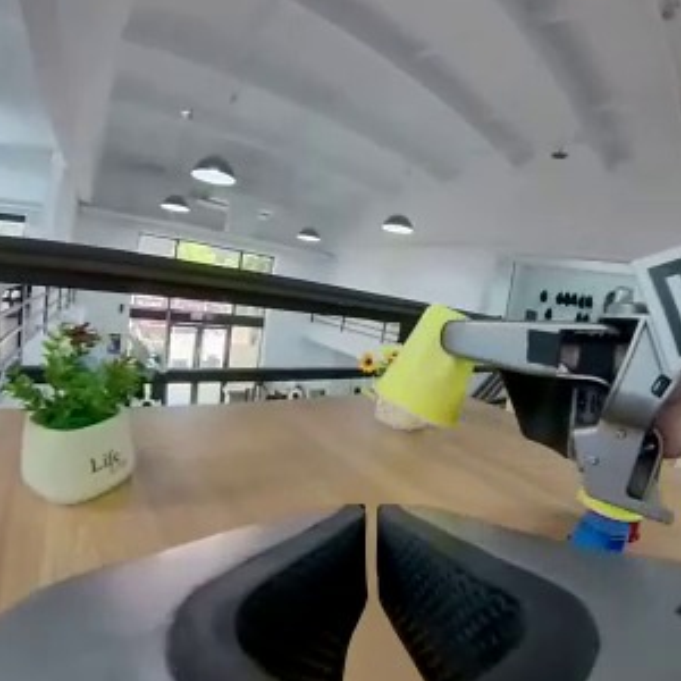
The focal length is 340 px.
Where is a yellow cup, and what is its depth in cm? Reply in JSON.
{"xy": [425, 377], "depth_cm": 23.7}
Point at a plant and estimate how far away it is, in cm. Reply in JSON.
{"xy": [80, 396], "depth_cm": 28.1}
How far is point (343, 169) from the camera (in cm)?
573.8
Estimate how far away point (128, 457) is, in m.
0.33
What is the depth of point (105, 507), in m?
0.28
